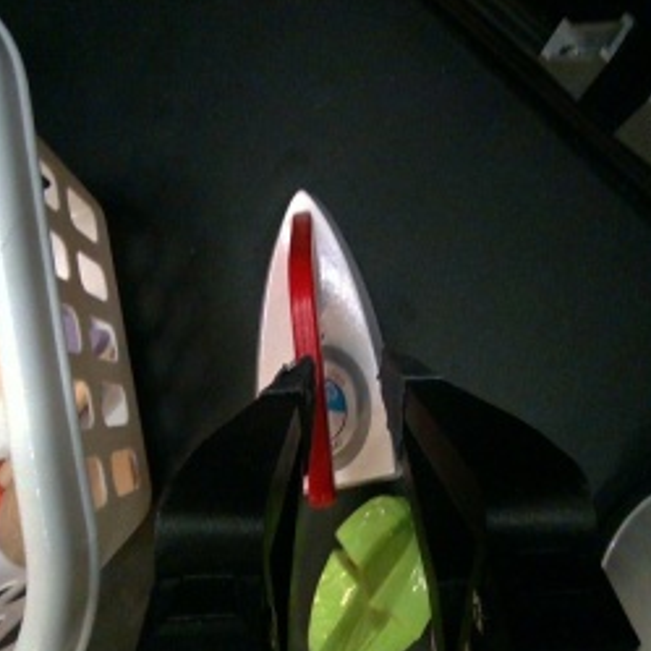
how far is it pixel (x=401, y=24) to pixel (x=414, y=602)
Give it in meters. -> 0.224
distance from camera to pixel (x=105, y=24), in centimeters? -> 24.8
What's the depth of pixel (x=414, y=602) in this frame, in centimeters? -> 18.0
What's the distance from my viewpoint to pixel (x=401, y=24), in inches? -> 9.0
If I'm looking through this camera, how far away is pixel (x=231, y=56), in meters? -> 0.238
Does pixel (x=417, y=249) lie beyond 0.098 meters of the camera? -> yes
